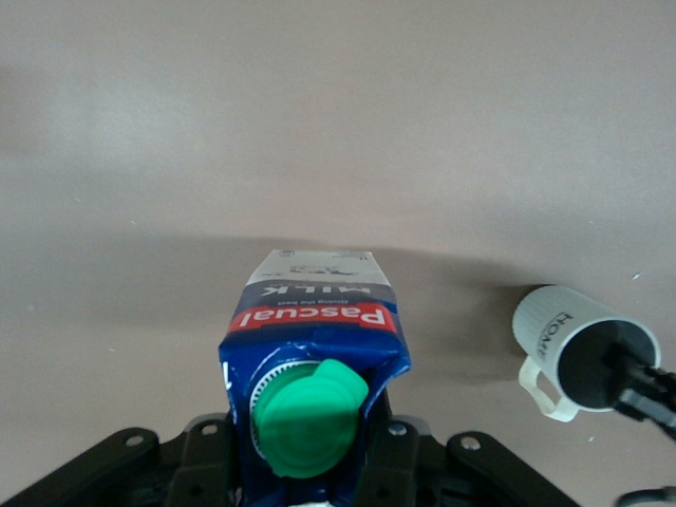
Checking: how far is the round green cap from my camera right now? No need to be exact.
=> 12 centimetres
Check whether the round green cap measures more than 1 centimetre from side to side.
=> yes
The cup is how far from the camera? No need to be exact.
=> 33 centimetres
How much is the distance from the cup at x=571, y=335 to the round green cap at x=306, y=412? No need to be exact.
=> 29 centimetres
